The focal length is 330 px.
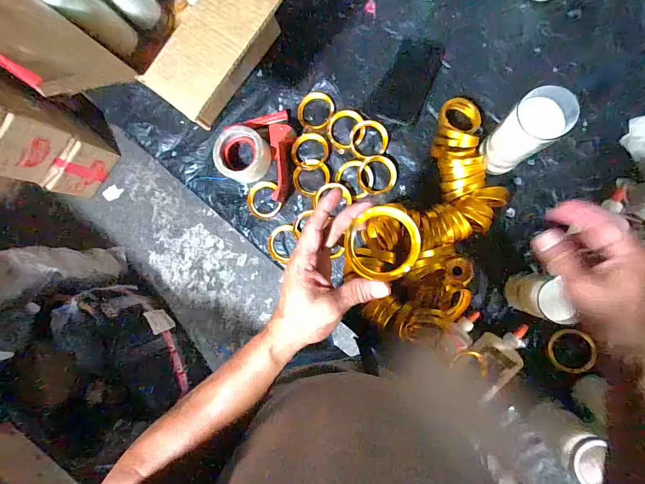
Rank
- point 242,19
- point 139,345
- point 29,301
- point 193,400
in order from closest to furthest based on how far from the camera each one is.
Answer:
point 193,400, point 242,19, point 29,301, point 139,345

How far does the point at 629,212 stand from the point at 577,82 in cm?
24.1

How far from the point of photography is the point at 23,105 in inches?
47.09

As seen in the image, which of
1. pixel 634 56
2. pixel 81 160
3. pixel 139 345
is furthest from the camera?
pixel 81 160

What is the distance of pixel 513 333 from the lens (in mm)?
570

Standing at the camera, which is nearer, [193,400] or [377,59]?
[193,400]

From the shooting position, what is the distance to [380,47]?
2.120 ft

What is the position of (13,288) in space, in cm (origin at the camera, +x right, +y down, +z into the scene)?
(-99.3, 14.8, 106.8)

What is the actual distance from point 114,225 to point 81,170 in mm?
257

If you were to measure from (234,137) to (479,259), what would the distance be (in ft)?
1.683

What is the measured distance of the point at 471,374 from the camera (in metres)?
0.560

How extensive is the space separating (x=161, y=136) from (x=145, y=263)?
929 mm

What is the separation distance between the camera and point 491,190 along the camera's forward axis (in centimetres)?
55.2

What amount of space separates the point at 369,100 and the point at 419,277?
351 mm

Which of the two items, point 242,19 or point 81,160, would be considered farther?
point 81,160

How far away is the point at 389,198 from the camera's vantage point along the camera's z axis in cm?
62.9

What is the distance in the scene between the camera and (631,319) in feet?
0.997

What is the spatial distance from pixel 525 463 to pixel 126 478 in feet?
1.995

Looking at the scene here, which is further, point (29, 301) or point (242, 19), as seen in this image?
point (29, 301)

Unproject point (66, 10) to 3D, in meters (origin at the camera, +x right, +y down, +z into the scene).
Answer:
(-0.440, -0.398, 0.572)

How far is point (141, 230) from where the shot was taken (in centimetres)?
148.6

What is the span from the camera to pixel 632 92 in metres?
0.566

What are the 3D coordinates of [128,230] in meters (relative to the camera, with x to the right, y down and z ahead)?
(-0.872, -0.054, 1.500)
